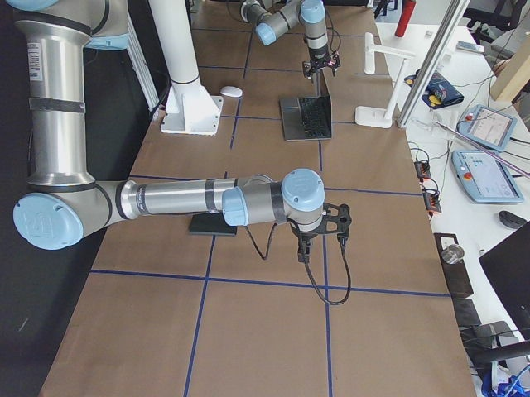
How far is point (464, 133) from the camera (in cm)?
153.0
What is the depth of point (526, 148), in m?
1.510
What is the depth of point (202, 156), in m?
1.340
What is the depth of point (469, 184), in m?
1.343
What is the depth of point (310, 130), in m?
1.419
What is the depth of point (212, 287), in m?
1.007
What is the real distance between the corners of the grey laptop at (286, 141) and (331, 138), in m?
0.204
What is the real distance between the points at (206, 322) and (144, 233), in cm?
40.4
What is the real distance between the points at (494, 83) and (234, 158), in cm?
155.1
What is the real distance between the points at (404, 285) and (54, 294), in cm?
115.6
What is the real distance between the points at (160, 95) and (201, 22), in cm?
90.3
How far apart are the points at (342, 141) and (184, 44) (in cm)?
77.3
